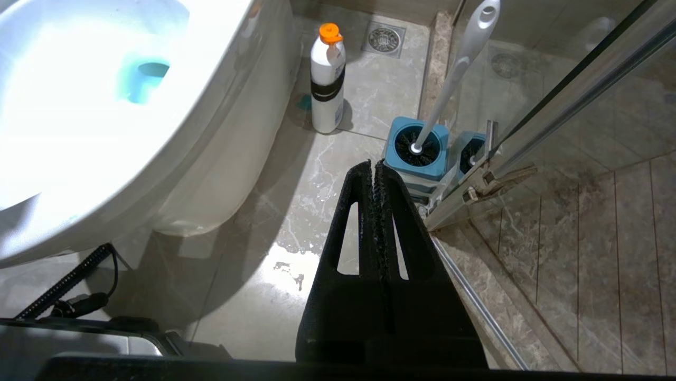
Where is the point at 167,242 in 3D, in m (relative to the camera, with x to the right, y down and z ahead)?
(-0.320, 0.096, 0.649)

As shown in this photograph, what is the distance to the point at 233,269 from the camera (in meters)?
0.632

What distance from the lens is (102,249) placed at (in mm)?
636

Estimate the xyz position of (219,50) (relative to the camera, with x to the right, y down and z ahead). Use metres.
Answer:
(-0.116, -0.141, 0.340)

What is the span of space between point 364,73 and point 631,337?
75.7 cm

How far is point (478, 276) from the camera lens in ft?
1.987

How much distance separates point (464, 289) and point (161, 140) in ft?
1.740

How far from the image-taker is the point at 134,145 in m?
0.301

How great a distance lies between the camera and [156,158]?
30.5 centimetres

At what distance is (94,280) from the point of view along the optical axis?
2.039ft

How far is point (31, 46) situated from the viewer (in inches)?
17.60

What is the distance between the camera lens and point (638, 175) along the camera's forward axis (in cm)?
71.8

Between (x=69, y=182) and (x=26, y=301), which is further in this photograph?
(x=26, y=301)

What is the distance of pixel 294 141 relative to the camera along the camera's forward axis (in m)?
0.726

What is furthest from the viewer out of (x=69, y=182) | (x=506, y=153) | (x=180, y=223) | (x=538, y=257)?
(x=538, y=257)

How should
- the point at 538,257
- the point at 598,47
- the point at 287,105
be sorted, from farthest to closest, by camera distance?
the point at 287,105, the point at 538,257, the point at 598,47

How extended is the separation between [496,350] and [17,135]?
0.770 m

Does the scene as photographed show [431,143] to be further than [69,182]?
Yes

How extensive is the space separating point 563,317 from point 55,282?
37.02 inches

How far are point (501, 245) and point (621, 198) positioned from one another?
29.5 centimetres

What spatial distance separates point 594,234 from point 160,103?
30.70 inches

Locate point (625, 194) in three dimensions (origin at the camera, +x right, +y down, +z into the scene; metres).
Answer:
(0.607, 0.007, 0.700)

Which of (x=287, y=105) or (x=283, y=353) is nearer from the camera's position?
(x=283, y=353)
